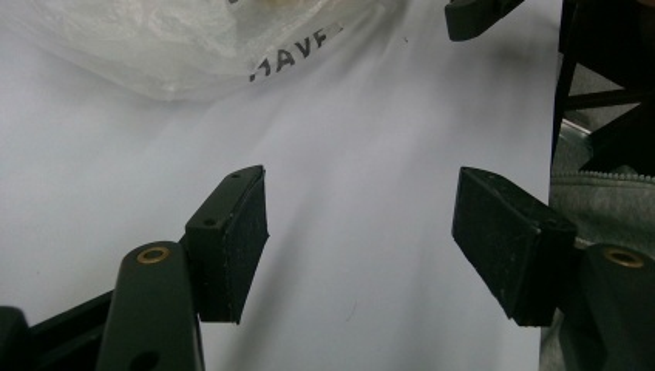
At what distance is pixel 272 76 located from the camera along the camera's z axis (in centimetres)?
19.5

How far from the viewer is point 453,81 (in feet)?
0.758

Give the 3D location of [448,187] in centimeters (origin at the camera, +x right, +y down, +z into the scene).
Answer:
(7.0, 0.1, 19.3)

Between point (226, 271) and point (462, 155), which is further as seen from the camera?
point (462, 155)

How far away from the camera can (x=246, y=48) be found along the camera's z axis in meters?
0.149

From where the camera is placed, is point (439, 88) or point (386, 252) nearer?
point (386, 252)

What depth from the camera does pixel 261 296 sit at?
0.474ft

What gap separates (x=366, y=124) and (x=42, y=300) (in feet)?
0.556

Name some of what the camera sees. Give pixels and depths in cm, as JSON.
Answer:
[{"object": "bag", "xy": [176, 47], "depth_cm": 14.3}, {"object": "grey sleeve", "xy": [603, 203], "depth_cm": 22.9}]

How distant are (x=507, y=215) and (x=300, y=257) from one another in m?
0.099

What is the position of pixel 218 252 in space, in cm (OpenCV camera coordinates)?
(-2.3, 1.4, 7.1)

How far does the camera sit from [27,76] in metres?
0.161

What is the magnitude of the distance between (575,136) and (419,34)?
148.8cm

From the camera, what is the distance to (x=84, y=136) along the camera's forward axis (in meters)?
0.156

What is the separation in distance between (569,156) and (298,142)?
150.3cm

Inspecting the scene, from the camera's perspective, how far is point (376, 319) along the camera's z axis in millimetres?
152

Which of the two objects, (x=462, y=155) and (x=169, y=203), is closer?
(x=169, y=203)

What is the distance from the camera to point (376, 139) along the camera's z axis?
19.5 centimetres
